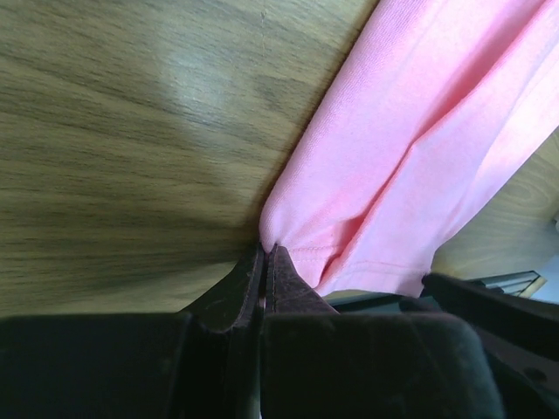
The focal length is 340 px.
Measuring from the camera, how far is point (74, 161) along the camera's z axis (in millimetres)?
87

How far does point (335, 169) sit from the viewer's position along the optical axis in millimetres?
135

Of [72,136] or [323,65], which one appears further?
[323,65]

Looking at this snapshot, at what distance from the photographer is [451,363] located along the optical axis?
0.031 metres

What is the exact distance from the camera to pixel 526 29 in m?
0.139

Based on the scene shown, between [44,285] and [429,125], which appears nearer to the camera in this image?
[44,285]

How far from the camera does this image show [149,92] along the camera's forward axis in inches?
3.38

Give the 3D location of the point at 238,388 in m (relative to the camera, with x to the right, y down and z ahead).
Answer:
(-0.008, 0.033, 0.064)

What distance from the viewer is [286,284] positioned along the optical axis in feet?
0.318

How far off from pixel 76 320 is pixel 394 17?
116mm

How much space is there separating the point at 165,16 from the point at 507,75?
14.6cm

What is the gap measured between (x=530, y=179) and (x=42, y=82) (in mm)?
326

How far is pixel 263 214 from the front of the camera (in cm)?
13.4

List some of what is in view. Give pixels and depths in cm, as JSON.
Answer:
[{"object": "pink t-shirt", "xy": [410, 131], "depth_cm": 14.4}]

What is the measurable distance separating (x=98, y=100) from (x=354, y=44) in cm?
7.7

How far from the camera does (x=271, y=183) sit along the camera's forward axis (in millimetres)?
129

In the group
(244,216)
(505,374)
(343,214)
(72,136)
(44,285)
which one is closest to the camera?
(72,136)

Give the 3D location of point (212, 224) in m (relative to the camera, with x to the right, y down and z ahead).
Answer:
(-0.026, 0.004, 0.127)
